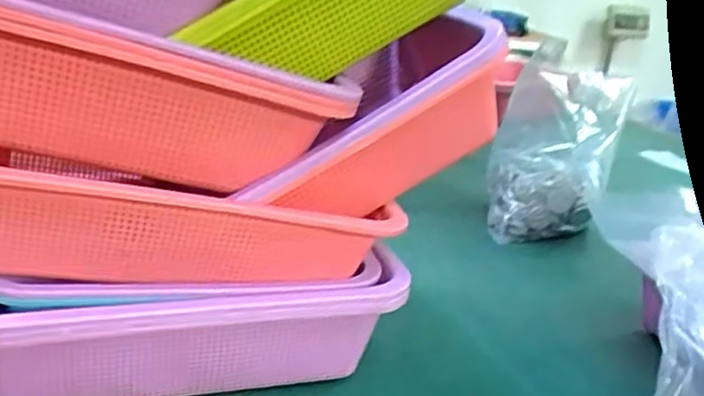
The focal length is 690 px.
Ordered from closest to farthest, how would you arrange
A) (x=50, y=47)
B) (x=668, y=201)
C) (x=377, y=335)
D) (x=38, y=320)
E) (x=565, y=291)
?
(x=50, y=47), (x=38, y=320), (x=377, y=335), (x=668, y=201), (x=565, y=291)

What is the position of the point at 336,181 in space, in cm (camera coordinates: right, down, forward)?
(-1.0, -1.1, 45.2)

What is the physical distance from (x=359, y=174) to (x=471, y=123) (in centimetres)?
9.1

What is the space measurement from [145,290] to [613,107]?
0.719 metres

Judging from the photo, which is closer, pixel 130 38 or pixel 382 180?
pixel 130 38

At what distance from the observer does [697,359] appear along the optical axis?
1.473ft

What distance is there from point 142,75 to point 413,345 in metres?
0.331

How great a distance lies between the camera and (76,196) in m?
0.380

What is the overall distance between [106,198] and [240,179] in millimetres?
81

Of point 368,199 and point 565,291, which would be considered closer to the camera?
point 368,199

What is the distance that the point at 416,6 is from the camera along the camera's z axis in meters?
0.467

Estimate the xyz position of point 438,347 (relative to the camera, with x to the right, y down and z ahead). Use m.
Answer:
(0.074, 0.127, 0.586)

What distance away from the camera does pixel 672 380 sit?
17.64 inches

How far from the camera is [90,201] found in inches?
15.16

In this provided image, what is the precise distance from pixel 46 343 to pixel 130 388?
0.075 metres

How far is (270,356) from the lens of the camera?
0.464m

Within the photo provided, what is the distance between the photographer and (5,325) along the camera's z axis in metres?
0.378

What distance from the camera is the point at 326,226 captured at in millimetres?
441

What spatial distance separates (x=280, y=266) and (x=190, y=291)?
65mm

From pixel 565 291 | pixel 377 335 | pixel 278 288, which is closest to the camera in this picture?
pixel 278 288

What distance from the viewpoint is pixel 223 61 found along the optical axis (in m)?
0.363

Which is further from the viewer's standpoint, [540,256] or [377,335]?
[540,256]

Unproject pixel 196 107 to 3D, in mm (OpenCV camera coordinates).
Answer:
(-90, -52, 397)
